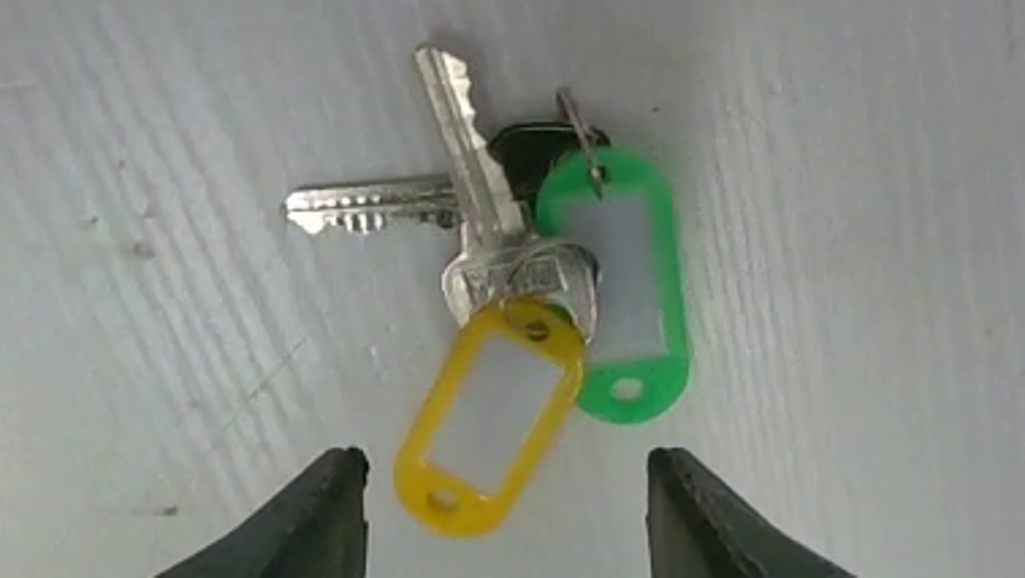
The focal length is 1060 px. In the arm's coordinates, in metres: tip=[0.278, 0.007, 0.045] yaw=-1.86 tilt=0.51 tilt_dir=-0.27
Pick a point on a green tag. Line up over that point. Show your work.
Green tag: at (627, 299)
Spot straight below the gripper: (510, 372)
Gap right in the image ~ 0.019 m
Gap up in the image ~ 0.012 m
Image right, in the arm's axes = (cos(yaw), sin(yaw)) = (cos(-1.86), sin(-1.86)) = (-0.285, -0.958)
Image up, in the arm's axes = (-sin(yaw), cos(yaw)) = (0.958, -0.285)
Move = gap right * image right + gap up * image up = 0.019 * (-0.285, -0.958) + 0.012 * (0.958, -0.285) = (0.006, -0.022) m
Target = tip + move = (0.278, 0.007) + (0.006, -0.022) = (0.284, -0.015) m
Length of the move = sqrt(0.006**2 + (-0.022)**2) = 0.023 m
Lined up before the move (within 0.02 m)? 0.023 >= 0.02, so no
